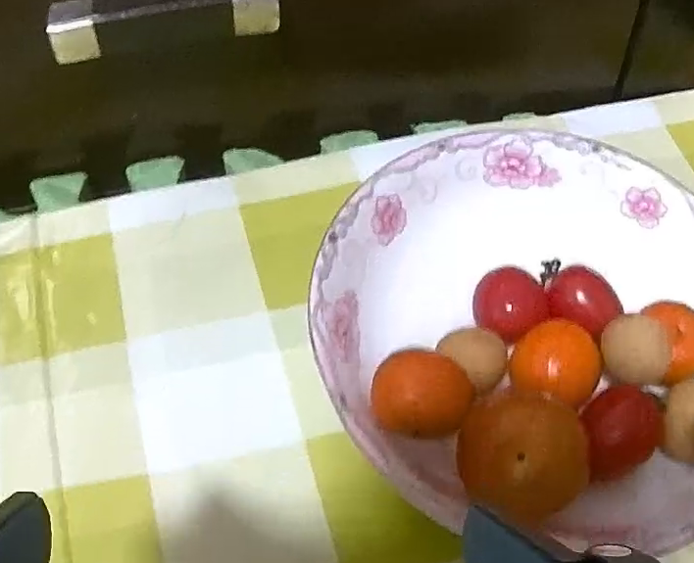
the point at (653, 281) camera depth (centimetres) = 29.0
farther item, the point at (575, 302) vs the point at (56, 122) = point at (56, 122)
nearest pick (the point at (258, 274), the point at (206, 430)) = point at (206, 430)
